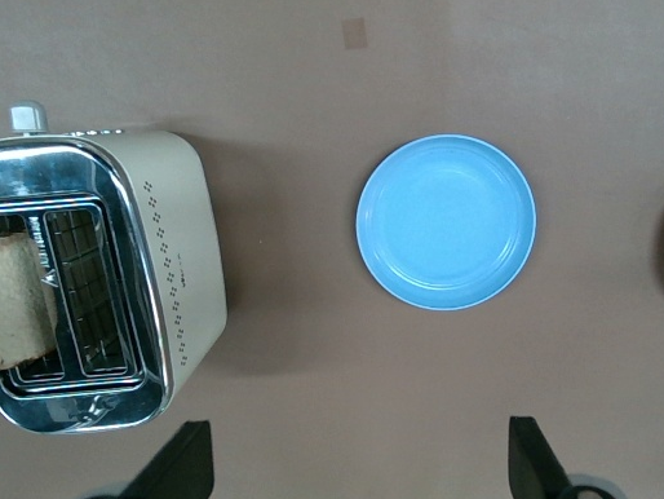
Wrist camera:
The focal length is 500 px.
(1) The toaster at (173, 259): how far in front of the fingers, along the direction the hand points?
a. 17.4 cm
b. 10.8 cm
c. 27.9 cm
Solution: c. 27.9 cm
